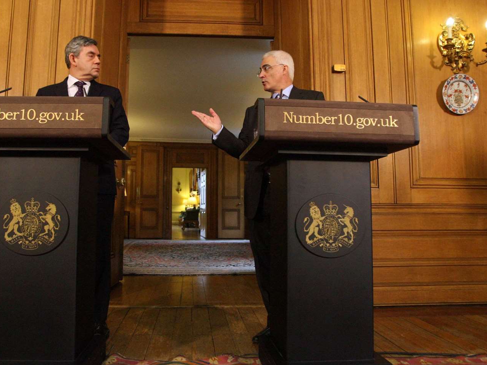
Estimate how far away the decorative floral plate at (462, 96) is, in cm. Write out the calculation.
Edge pixels: (460, 73), (460, 115)
True size ~ 31.5 cm
Size in the image = 115 - 73 = 42 px
Focal length ~ 340 px
Distance = focal length * true size / size in the image = 340 * 31.5 / 42 = 255.0 cm
